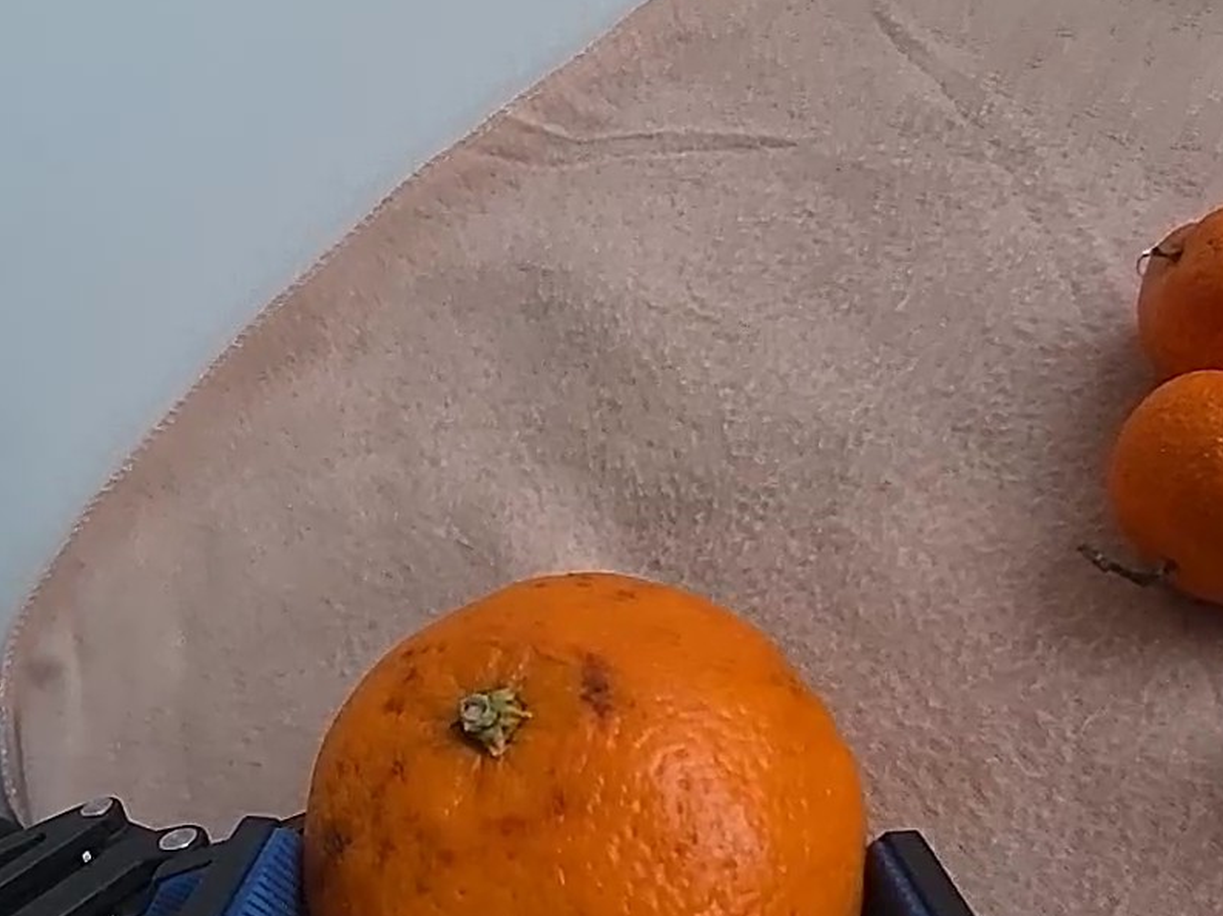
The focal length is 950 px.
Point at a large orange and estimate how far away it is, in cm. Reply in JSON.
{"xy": [585, 819], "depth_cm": 9.7}
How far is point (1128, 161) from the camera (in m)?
0.172
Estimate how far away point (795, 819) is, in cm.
10.2
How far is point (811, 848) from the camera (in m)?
0.102
